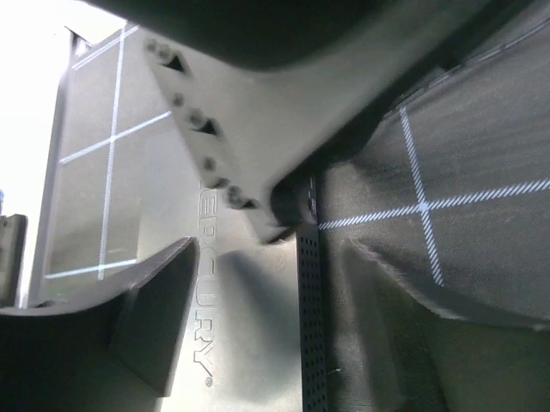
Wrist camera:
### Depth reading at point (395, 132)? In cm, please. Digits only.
15.6

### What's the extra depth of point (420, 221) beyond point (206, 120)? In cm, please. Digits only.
7.2

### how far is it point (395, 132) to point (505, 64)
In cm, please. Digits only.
5.1

